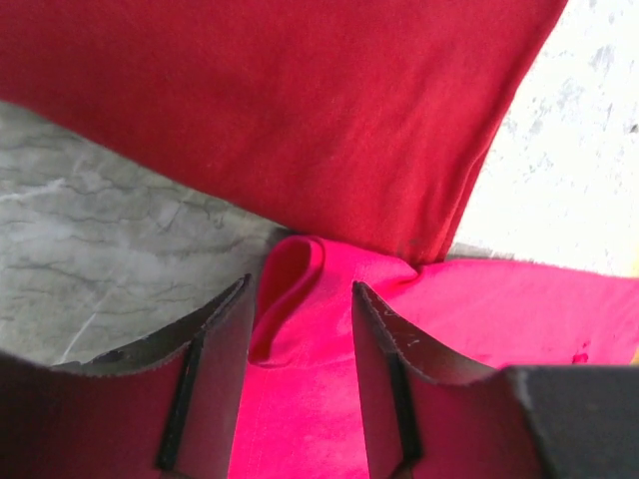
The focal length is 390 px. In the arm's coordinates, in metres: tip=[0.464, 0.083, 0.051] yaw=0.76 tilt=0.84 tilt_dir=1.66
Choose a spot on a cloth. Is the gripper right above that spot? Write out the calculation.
Cloth: at (504, 313)
Spot straight below the gripper: (286, 279)
Error right in the image ≈ 0.205 m
Error up in the image ≈ -0.075 m
Image right, in the arm's axes = (cos(yaw), sin(yaw)) = (cos(0.76), sin(0.76)) = (0.725, 0.689)
Image up, in the arm's axes = (-sin(yaw), cos(yaw)) = (-0.689, 0.725)
Move = error right × image right + error up × image up = 0.205 × (0.725, 0.689) + (-0.075) × (-0.689, 0.725) = (0.200, 0.087) m
New position = tip + move = (0.464, 0.083) + (0.200, 0.087) = (0.664, 0.170) m
Distance to move = √(0.200² + 0.087²) = 0.218 m
Lined up (within 0.02 m)? 0.218 ≥ 0.02, so no
